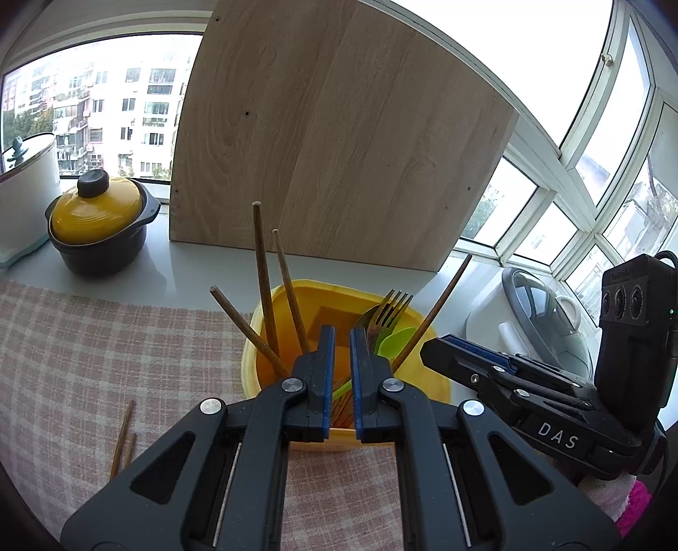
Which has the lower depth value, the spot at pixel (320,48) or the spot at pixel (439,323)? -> the spot at pixel (320,48)
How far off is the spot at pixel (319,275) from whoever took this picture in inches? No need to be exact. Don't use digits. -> seventeen inches
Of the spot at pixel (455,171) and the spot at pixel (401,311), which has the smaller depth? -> the spot at pixel (401,311)
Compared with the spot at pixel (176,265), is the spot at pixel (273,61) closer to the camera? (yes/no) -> yes
